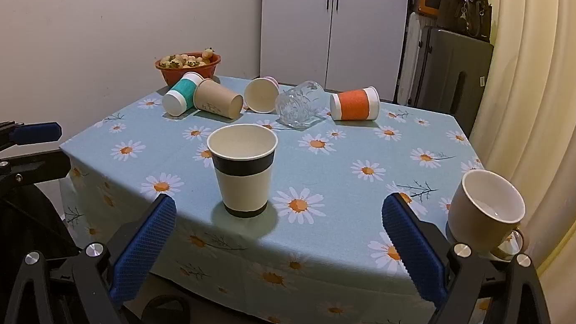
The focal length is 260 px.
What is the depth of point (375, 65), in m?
1.629
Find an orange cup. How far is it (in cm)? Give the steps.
Location: (355, 103)
Edge pixels: (354, 90), (355, 120)
Size in pixels = √((355 − 354)² + (120 − 90)²) = 30 px
Physical size ≈ 6.0 cm
Depth = focal length × physical size / size in pixels = 260 × 6.0 / 30 = 52.0 cm
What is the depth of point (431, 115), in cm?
57.9
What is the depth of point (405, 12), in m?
1.409
